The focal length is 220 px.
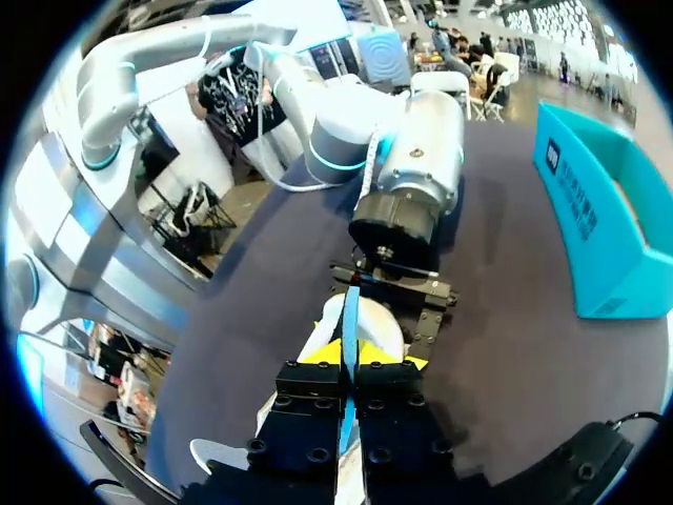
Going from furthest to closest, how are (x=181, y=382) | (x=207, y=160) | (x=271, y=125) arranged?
(x=207, y=160) > (x=271, y=125) > (x=181, y=382)

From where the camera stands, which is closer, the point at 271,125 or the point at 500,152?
the point at 500,152

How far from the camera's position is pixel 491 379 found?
174 mm

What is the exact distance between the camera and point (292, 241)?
0.390 metres

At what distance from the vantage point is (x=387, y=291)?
0.225m

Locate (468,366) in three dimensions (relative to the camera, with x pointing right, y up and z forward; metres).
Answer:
(0.125, -0.115, 0.192)

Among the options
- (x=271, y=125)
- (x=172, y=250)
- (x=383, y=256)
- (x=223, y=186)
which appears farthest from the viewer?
(x=223, y=186)

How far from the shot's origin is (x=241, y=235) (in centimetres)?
46.4

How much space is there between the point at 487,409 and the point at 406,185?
252 mm

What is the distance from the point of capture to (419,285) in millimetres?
192

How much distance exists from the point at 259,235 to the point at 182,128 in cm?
270.0

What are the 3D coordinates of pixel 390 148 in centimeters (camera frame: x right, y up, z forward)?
(4.7, 13.1, 23.9)

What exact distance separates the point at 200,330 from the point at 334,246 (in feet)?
0.995

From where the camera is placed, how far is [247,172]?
2.565 meters

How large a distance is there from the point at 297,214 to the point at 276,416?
0.412m

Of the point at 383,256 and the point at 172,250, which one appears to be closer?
the point at 383,256

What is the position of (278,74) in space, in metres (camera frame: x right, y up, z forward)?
(-0.141, 0.355, 0.298)

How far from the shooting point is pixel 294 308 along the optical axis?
0.994ft

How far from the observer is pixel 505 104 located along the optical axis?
133.0 cm

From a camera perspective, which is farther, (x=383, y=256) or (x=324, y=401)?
(x=383, y=256)

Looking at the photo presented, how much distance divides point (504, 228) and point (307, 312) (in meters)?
0.312

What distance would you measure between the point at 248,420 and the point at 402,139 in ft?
1.326

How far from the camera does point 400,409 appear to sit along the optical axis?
0.065 metres
